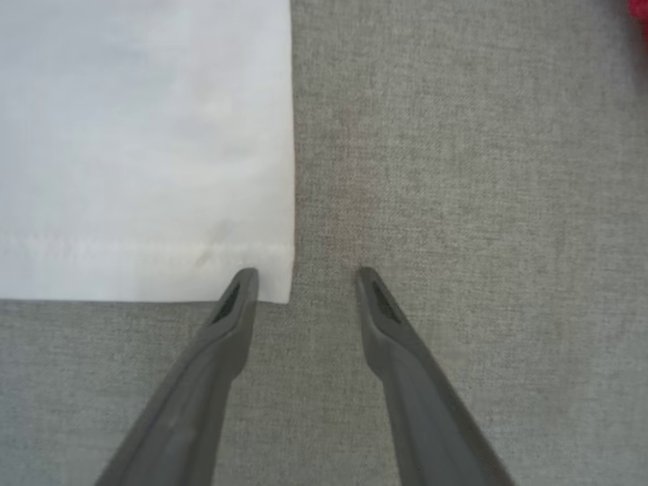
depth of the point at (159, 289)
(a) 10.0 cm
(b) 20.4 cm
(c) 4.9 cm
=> a
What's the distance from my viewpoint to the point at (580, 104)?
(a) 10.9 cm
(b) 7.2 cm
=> a
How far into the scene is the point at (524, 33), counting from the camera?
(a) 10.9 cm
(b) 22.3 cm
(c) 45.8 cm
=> a
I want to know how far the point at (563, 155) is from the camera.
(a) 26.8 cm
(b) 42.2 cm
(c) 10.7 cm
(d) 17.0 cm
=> c
